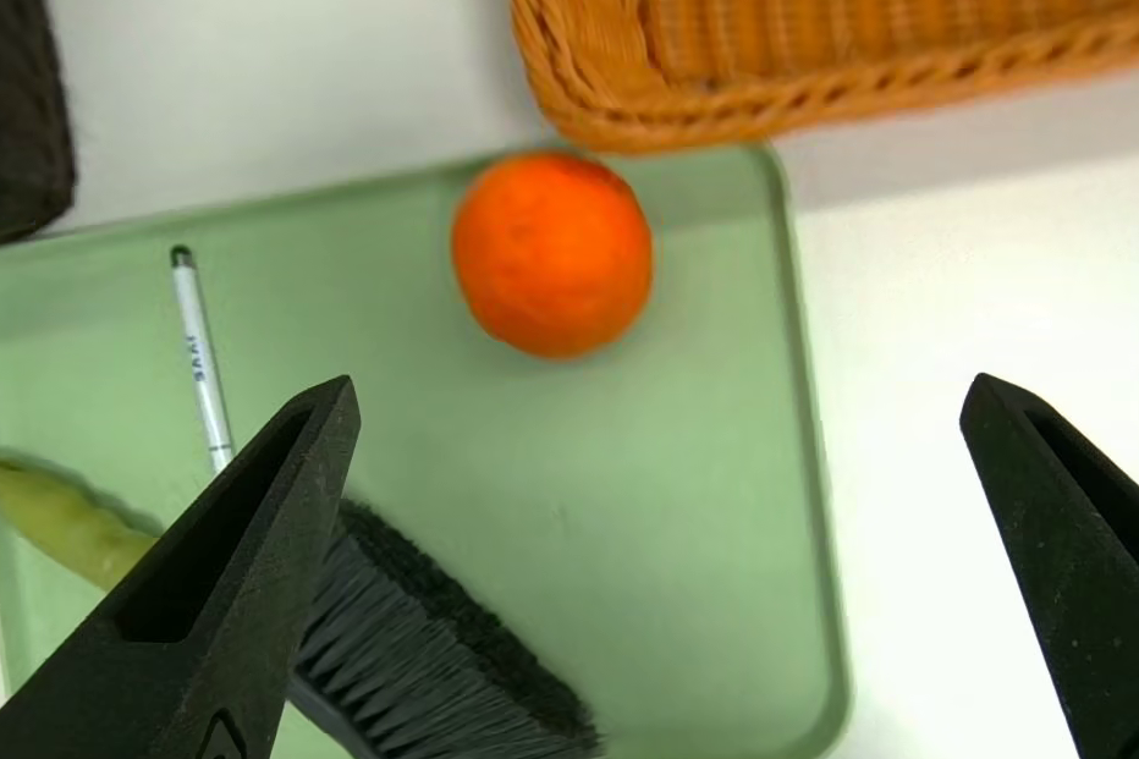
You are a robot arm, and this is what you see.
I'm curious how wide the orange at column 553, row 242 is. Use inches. roughly 2.8 in
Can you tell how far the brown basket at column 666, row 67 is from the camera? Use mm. That's 324 mm.
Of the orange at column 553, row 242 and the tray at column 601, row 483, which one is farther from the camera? That's the tray.
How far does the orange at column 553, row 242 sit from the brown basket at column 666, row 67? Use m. Straight line: 0.114 m.
